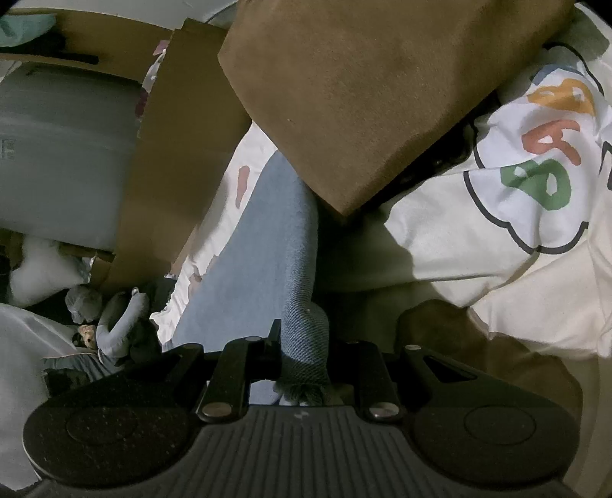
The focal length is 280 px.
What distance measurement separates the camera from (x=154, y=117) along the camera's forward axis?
404mm

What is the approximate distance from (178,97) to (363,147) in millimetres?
384

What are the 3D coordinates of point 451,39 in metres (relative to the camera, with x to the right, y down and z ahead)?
(0.085, -0.130, 0.113)

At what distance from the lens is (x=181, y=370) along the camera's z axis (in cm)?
7.1

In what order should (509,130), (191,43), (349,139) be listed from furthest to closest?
(191,43)
(349,139)
(509,130)

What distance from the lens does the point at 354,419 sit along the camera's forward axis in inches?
2.16

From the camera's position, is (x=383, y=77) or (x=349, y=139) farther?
(x=349, y=139)

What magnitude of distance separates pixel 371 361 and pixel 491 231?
111mm

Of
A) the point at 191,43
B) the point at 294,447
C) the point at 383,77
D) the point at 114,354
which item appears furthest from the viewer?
the point at 114,354

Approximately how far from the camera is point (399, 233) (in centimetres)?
18.4

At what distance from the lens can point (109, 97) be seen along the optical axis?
1.741 ft

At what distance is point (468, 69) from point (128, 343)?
0.970 meters

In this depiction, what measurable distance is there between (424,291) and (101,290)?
1.087 meters

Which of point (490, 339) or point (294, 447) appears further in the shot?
point (490, 339)

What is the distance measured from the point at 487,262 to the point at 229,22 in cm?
44.5

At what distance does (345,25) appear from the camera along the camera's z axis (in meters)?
0.149

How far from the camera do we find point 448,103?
5.16 inches

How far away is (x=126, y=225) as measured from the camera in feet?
2.197

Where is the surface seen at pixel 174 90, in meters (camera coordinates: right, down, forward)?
(-0.216, -0.279, 0.370)

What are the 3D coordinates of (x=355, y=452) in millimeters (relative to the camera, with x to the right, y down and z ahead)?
(9, 37, 45)

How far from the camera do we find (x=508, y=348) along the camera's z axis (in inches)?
4.87

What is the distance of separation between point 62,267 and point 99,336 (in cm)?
27.9

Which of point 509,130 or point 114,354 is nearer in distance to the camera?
point 509,130
